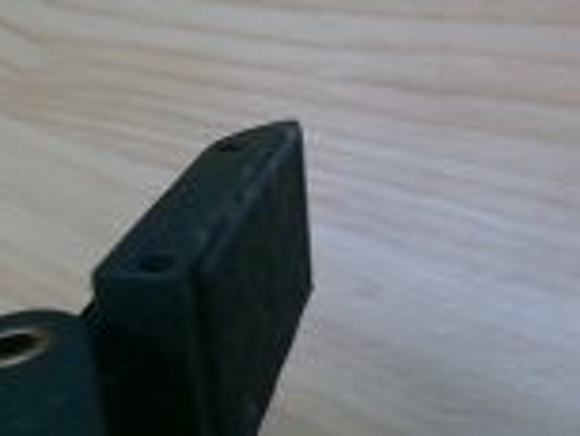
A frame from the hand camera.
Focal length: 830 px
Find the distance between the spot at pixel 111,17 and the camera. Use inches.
7.4 in.
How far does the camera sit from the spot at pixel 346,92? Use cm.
15.9 cm.
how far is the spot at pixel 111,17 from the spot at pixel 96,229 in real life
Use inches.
2.2 in.
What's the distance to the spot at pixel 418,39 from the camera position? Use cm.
16.2 cm.
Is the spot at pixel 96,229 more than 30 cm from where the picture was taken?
No.
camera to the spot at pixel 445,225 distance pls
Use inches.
5.4 in.
